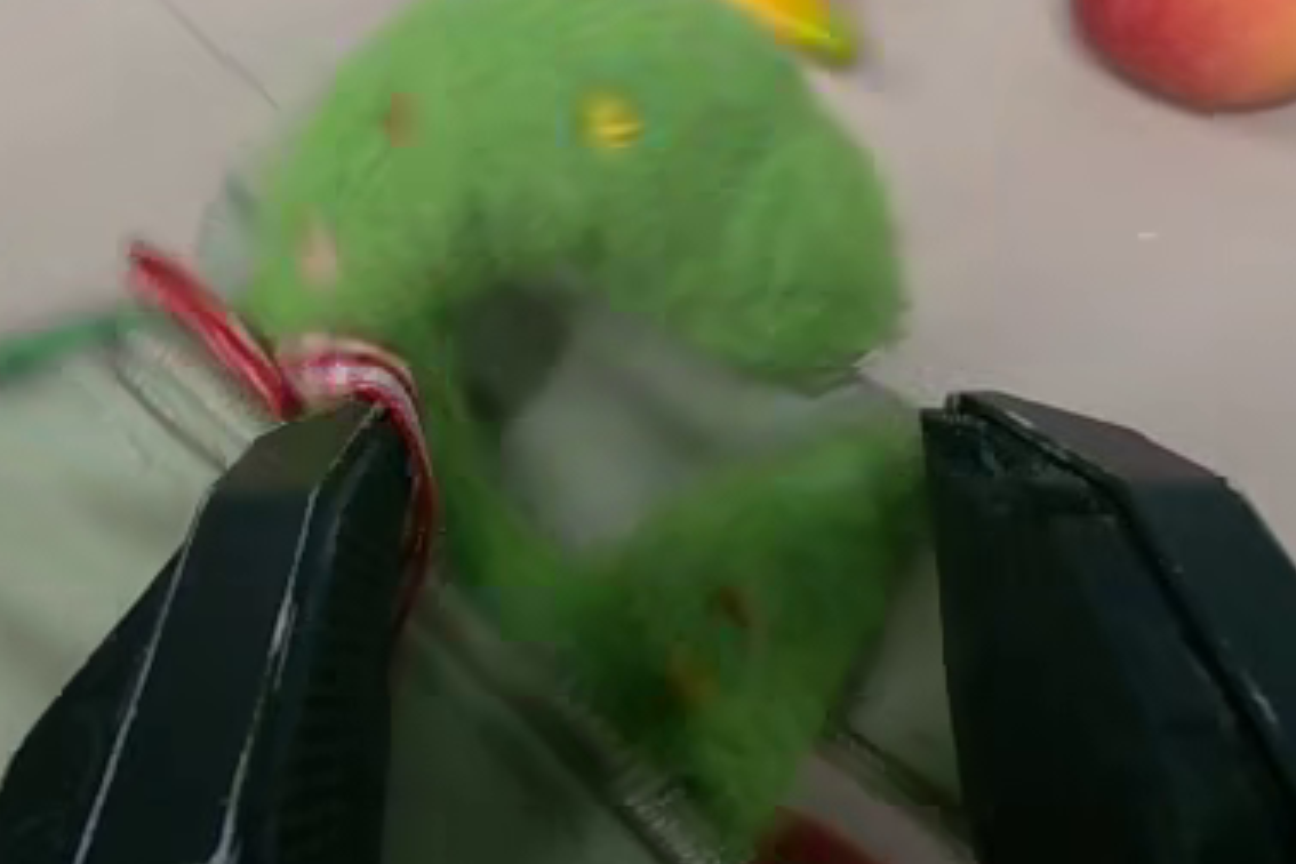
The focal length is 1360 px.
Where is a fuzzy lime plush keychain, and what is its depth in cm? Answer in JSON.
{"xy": [574, 138], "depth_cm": 10.9}
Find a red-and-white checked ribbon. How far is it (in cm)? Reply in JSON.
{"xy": [317, 372], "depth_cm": 11.0}
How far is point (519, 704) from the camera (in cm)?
9.9
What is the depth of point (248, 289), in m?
0.120
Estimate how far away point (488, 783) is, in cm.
9.7
